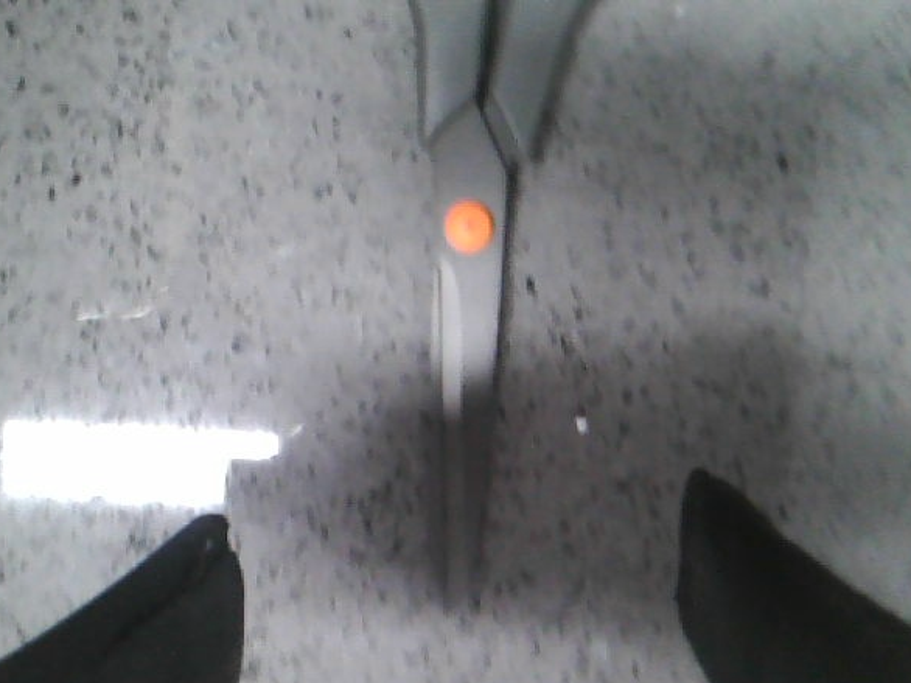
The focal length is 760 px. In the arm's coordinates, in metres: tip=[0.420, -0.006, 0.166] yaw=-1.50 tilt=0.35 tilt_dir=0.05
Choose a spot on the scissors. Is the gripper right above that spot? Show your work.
Scissors: pixel (492, 55)
Spot straight below the gripper: (467, 501)
Gap right in the picture ≈ 0.008 m
Gap up in the picture ≈ 0.094 m
Picture right, in the arm's axes = (cos(yaw), sin(yaw)) = (cos(-1.50), sin(-1.50)) = (0.071, -0.997)
Picture up, in the arm's axes = (-sin(yaw), cos(yaw)) = (0.997, 0.071)
Move = gap right × picture right + gap up × picture up = 0.008 × (0.071, -0.997) + 0.094 × (0.997, 0.071) = (0.094, -0.001) m
Target = tip + move = (0.420, -0.006) + (0.094, -0.001) = (0.514, -0.007) m
Length of the move = √(0.094² + (-0.001)²) = 0.094 m
Lined up (within 0.02 m)? 0.094 ≥ 0.02, so no
